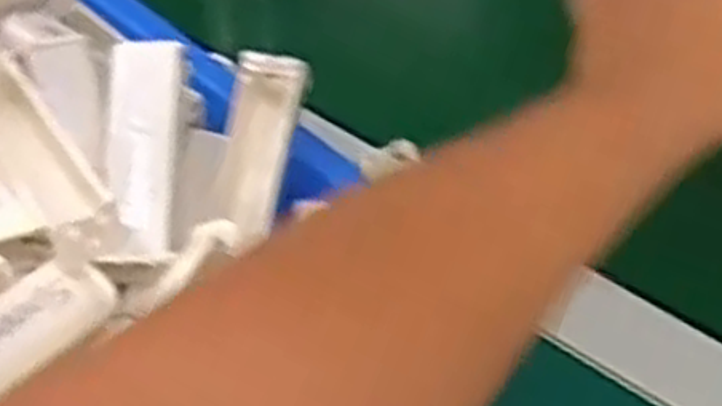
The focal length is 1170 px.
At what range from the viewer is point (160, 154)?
0.489 meters

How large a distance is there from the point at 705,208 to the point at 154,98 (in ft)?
1.138

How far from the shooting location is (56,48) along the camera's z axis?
50.5cm

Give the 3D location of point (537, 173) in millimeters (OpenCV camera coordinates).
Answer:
(53, -9, 354)

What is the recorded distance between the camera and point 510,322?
0.345 metres

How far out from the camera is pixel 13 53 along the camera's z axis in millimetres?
493

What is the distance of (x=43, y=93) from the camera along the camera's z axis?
49.8cm

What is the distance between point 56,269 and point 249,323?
20.9 centimetres

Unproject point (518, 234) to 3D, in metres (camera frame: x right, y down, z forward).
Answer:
(0.046, 0.009, 0.345)

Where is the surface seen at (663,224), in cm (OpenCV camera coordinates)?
(17.6, 1.2, 68.8)

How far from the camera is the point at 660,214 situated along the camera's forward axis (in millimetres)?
689

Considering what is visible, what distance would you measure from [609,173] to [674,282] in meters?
0.337

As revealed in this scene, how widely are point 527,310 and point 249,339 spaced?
0.359 ft

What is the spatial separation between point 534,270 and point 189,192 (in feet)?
0.717

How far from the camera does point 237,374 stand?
267mm

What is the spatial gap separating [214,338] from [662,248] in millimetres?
466

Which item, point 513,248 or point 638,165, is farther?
point 638,165

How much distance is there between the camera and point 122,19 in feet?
1.978

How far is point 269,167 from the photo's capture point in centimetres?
51.0
